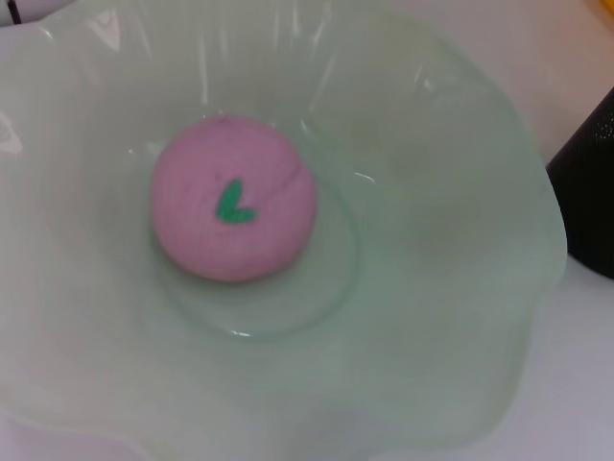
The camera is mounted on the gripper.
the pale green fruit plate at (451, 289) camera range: 25 centimetres
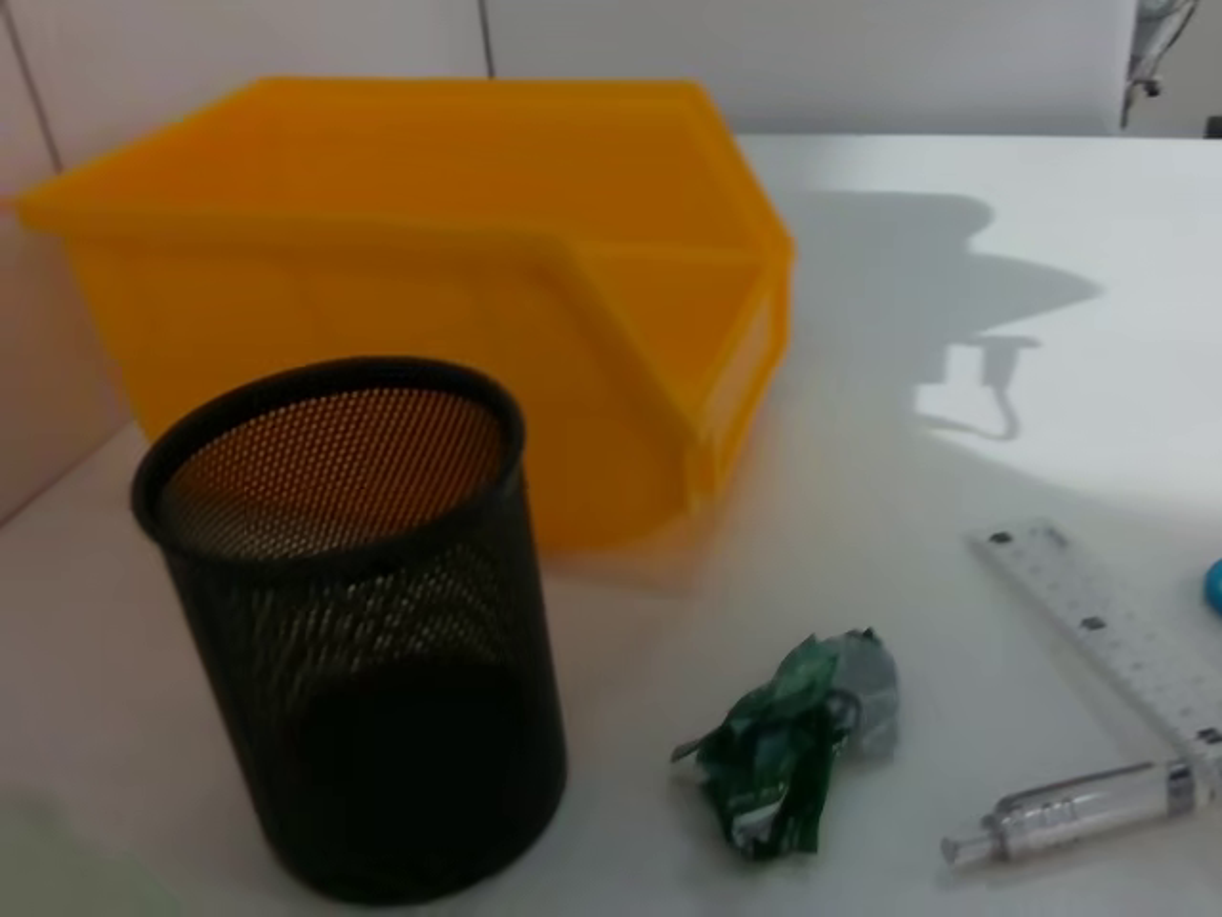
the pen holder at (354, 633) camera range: 23 centimetres
